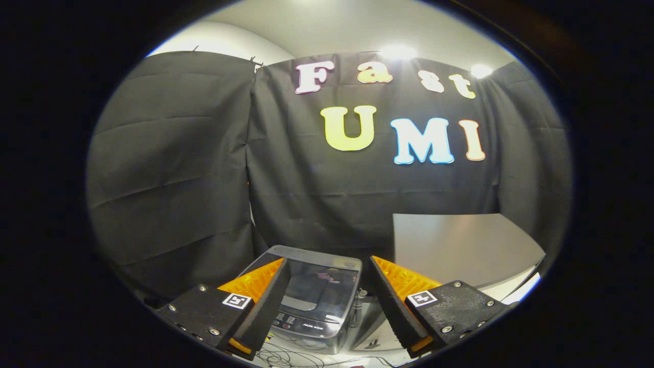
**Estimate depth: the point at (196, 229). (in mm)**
About 609 mm

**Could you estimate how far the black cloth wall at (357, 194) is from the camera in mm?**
About 923 mm

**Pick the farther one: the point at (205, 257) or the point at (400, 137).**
The point at (400, 137)

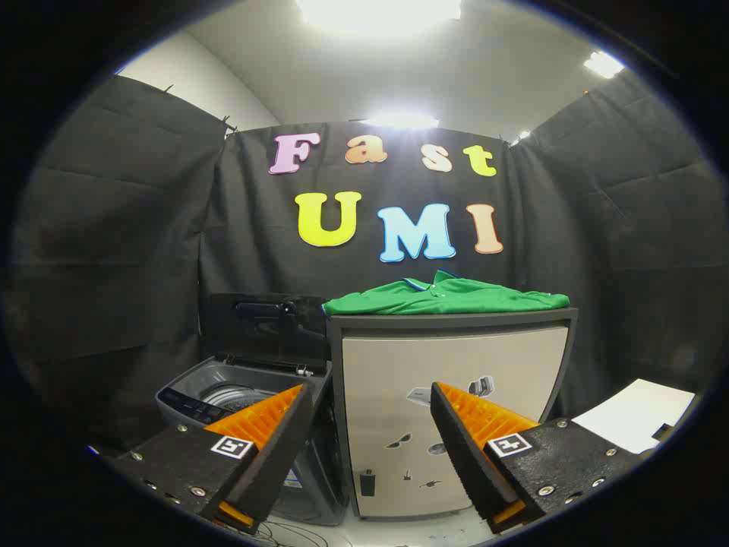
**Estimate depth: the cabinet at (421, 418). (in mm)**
About 317 mm

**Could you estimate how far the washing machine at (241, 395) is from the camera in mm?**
About 559 mm

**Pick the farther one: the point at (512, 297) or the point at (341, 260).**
The point at (341, 260)

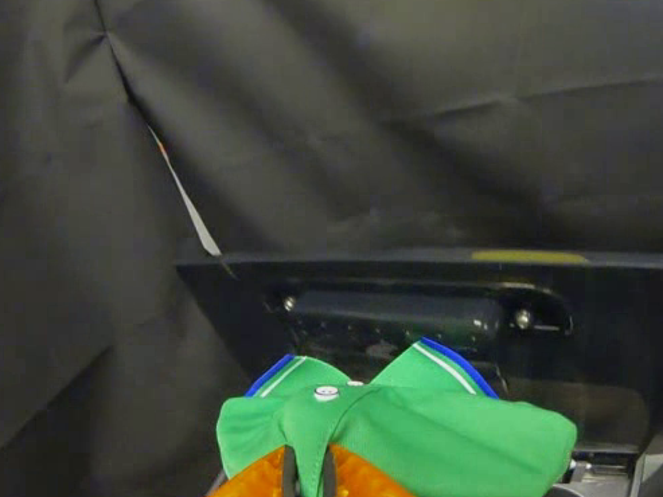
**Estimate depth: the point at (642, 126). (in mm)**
About 535 mm

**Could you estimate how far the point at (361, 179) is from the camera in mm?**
About 722 mm

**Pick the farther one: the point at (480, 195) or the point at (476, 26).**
The point at (480, 195)

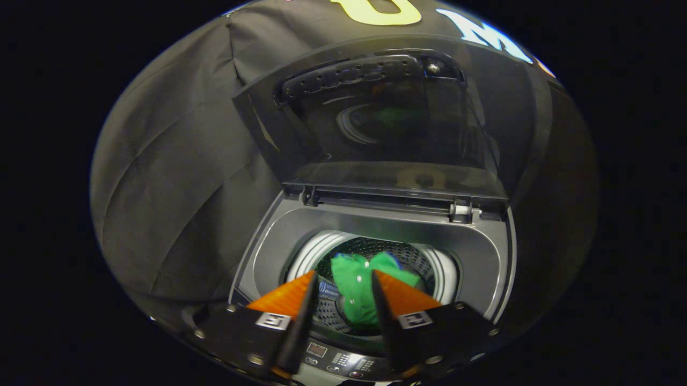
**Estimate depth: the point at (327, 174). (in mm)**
About 278 mm

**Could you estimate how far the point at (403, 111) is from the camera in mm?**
About 155 mm

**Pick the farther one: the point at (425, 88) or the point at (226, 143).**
The point at (226, 143)

